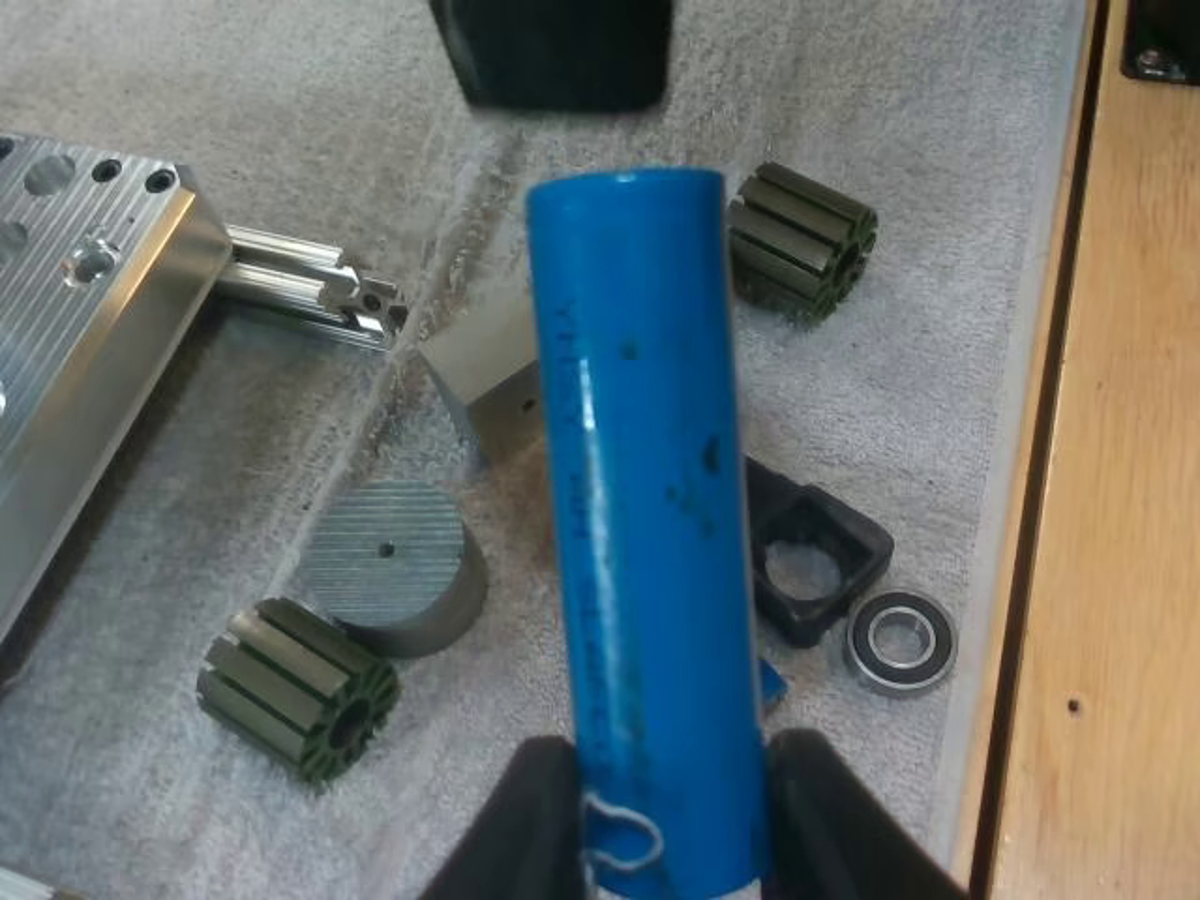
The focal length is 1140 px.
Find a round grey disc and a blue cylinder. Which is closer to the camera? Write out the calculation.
Round grey disc: pixel (394, 561), depth ≈ 33.2 cm
Blue cylinder: pixel (627, 244), depth ≈ 7.9 cm
Depths: 7.9 < 33.2
Closer to the camera: blue cylinder
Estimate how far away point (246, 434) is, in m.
0.392
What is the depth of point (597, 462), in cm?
7.9
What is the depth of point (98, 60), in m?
0.493
